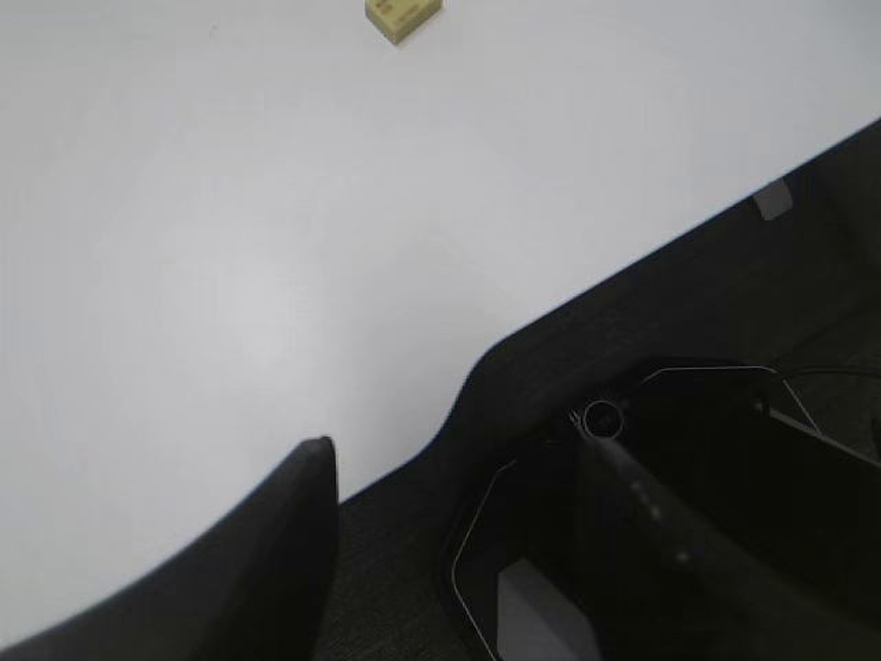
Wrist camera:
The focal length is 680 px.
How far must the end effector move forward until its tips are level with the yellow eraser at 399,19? Close to 24.4cm.
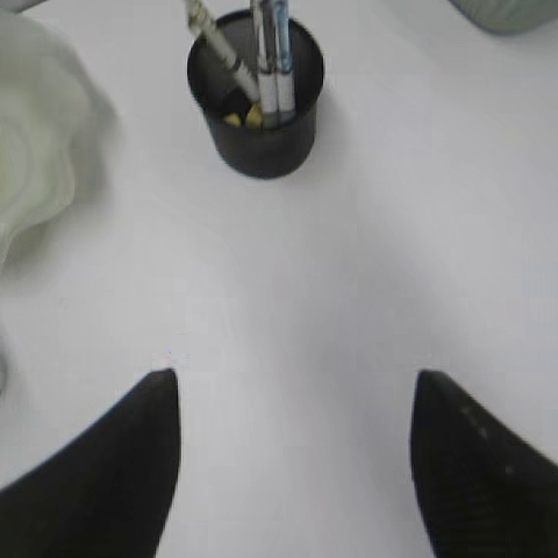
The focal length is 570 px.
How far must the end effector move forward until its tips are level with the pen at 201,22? Close to 25.0cm.
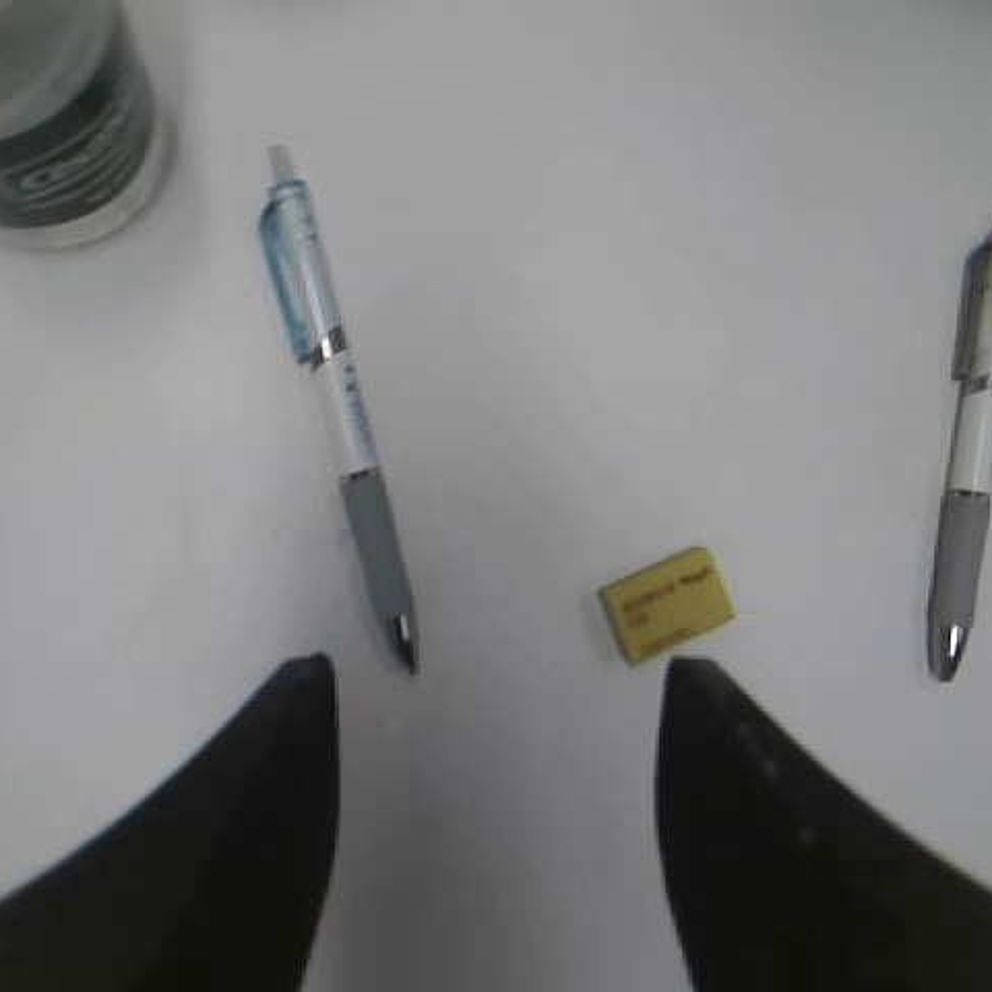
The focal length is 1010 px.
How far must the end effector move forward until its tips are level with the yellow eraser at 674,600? Close to 14.3cm.
